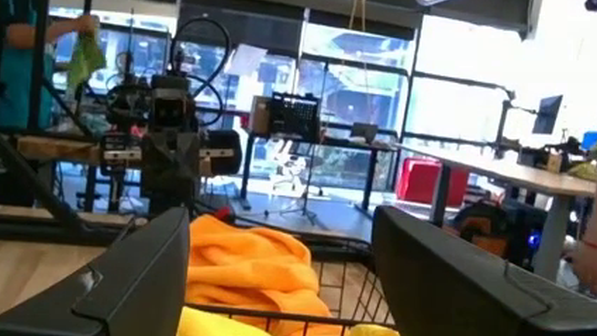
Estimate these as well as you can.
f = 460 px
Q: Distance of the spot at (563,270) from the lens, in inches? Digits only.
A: 123.0
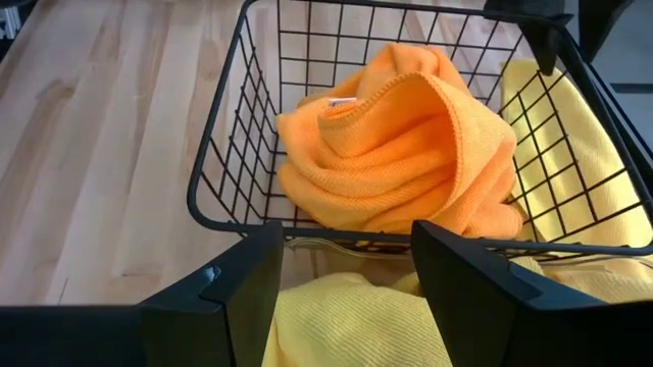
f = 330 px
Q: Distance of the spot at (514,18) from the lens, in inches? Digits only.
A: 12.0
